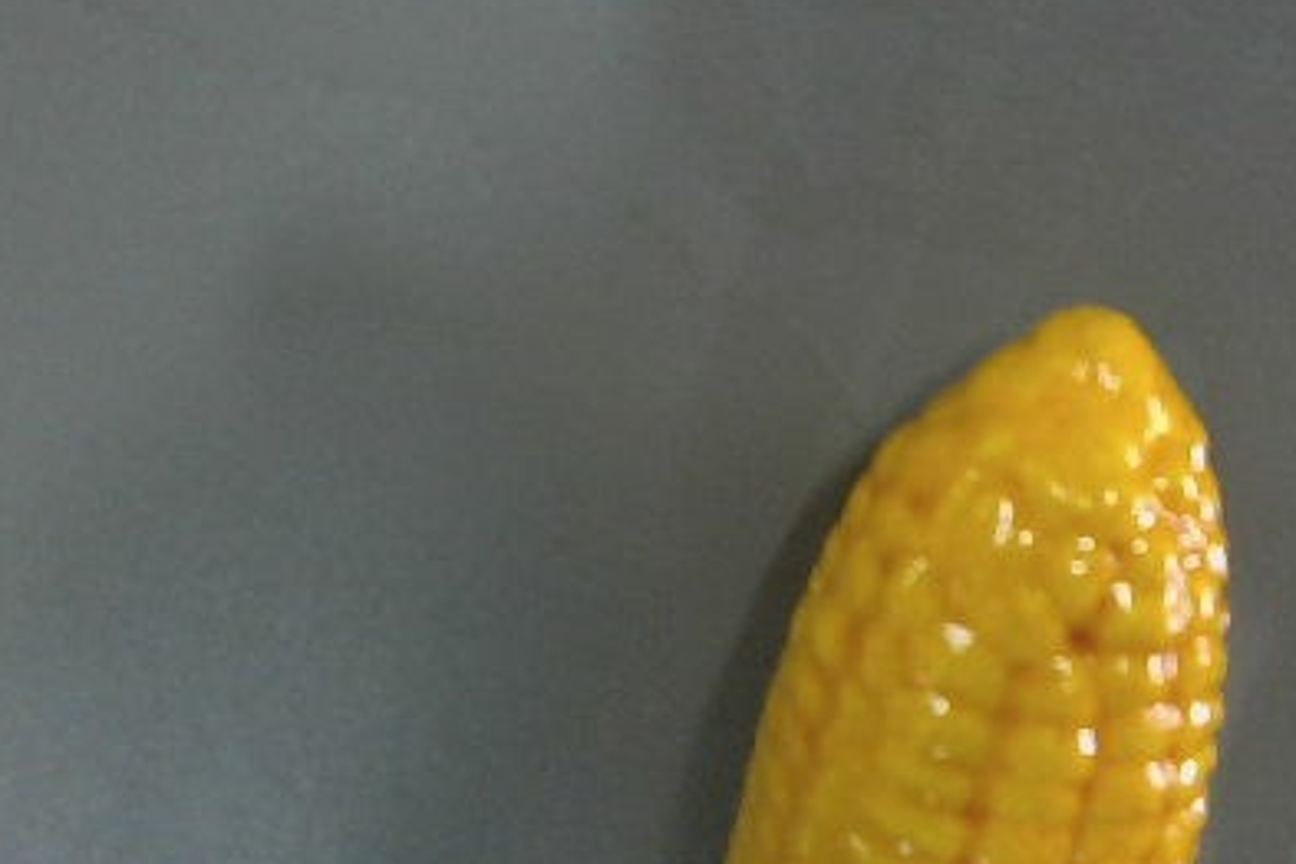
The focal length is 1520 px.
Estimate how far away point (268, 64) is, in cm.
14.4
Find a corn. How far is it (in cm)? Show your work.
Location: (987, 746)
Edges: (785, 659), (1211, 763)
Span in the image = sqrt((1211 - 785)^2 + (763 - 659)^2) = 439 px
Real span ≈ 3.8 cm
Depth = focal length * real span / span in the image = 1520 * 3.8 / 439 = 13.2 cm
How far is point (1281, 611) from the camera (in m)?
0.16
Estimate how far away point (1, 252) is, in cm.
15.0
